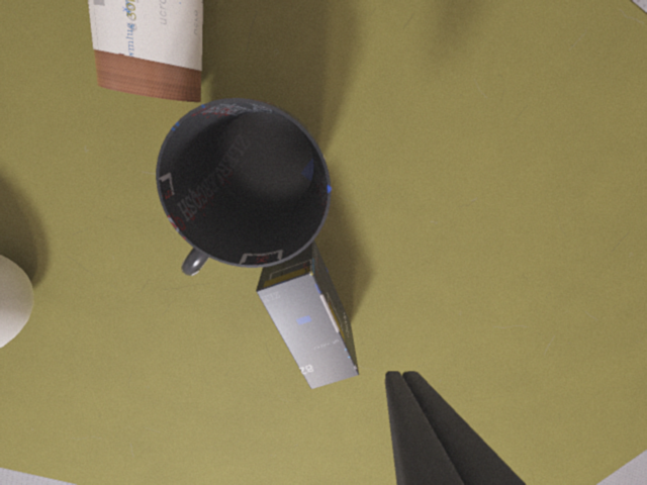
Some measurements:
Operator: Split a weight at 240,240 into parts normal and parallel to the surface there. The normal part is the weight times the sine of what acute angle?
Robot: Approximately 3°.
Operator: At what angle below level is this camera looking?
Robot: Approximately 65°.
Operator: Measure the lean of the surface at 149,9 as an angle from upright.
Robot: Approximately 66°.
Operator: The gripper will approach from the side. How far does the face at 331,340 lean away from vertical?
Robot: Approximately 90°.
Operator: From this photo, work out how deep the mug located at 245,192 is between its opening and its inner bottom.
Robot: Approximately 63 mm.
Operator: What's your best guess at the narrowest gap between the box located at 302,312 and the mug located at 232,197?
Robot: Approximately 18 mm.
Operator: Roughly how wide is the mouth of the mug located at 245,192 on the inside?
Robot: Approximately 75 mm.
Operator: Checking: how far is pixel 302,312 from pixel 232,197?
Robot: Approximately 88 mm.
